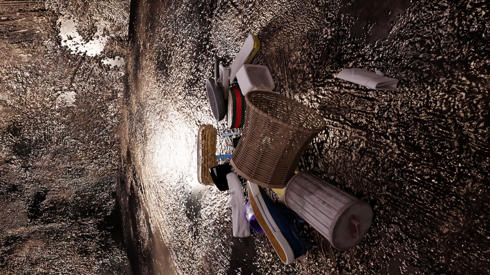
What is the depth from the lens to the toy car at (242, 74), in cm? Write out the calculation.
Opposite edges: (244, 64), (244, 81)
Physical size across the view ~ 6.1 cm
Apparent size = 81 - 64 = 17 px
Focal length ~ 350 px
Depth = focal length * physical size / apparent size = 350 * 6.1 / 17 = 125.6 cm
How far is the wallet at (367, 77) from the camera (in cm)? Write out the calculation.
Opposite edges: (340, 71), (396, 85)
Physical size across the view ~ 13.1 cm
Apparent size = sqrt((396 - 340)**2 + (85 - 71)**2) = 58 px
Depth = focal length * physical size / apparent size = 350 * 13.1 / 58 = 79.1 cm
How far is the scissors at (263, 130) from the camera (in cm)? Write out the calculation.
Opposite edges: (264, 118), (265, 144)
Physical size across the view ~ 8.6 cm
Apparent size = sqrt((265 - 264)**2 + (144 - 118)**2) = 26 px
Depth = focal length * physical size / apparent size = 350 * 8.6 / 26 = 115.8 cm
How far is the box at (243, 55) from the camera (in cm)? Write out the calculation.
Opposite edges: (257, 36), (230, 80)
Physical size across the view ~ 18.9 cm
Apparent size = sqrt((257 - 230)**2 + (80 - 36)**2) = 52 px
Depth = focal length * physical size / apparent size = 350 * 18.9 / 52 = 127.2 cm
